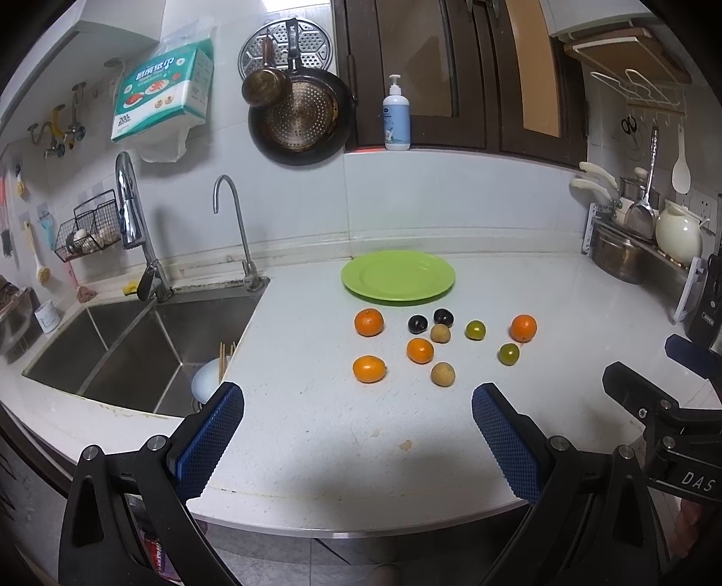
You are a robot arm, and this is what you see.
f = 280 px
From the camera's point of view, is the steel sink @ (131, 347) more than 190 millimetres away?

Yes.

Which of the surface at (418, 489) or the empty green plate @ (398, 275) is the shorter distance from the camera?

The surface at (418, 489).

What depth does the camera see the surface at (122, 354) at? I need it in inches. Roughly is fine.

17 inches.

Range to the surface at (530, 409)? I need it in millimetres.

251 millimetres.

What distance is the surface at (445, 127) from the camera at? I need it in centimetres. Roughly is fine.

55 centimetres.

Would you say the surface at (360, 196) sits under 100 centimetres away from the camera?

Yes.

